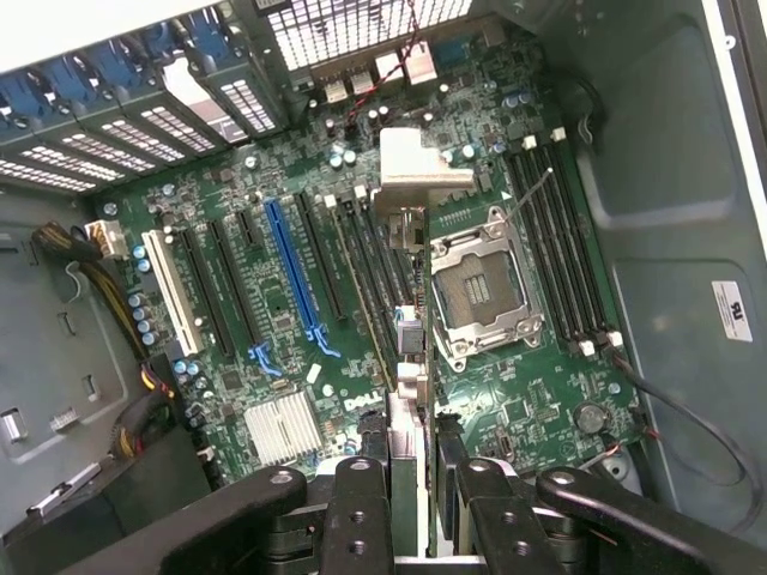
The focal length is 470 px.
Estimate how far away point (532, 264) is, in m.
0.328
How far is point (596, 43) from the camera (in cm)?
26.3
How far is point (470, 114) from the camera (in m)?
0.319
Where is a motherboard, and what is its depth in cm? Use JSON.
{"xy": [267, 282], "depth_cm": 32.3}
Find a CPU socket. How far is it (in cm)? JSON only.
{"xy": [488, 308], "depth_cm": 32.7}
